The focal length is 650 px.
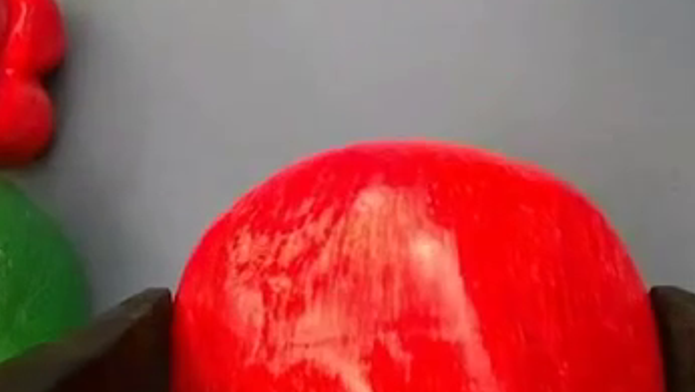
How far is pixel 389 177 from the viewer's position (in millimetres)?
90

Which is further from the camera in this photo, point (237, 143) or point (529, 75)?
point (237, 143)

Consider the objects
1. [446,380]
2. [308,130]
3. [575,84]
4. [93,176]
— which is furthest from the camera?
[93,176]

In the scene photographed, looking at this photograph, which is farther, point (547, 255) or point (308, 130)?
point (308, 130)

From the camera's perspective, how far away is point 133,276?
19.0 cm

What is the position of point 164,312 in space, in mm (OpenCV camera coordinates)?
(-28, 18, 100)

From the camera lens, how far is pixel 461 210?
8.6 cm

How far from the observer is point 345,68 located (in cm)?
17.4

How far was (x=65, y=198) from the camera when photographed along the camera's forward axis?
0.672 ft

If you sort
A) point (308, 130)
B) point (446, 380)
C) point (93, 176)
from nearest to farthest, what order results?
point (446, 380) → point (308, 130) → point (93, 176)

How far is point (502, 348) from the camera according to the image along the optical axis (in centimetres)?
8.0

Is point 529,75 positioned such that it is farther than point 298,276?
Yes

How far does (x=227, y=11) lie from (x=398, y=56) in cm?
5.6

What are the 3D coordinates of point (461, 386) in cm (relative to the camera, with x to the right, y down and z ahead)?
(1.4, 2.3, 7.9)

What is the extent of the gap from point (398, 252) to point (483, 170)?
1.9cm

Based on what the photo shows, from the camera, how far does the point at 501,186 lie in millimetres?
90

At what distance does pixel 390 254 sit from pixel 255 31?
120 millimetres

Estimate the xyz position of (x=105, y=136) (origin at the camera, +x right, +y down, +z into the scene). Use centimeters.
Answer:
(-7.5, -1.9, 20.3)

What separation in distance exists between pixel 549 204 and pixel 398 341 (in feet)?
0.098

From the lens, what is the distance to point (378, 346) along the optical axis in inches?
3.19

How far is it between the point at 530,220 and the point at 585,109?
7.1 centimetres

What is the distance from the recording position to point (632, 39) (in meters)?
0.146
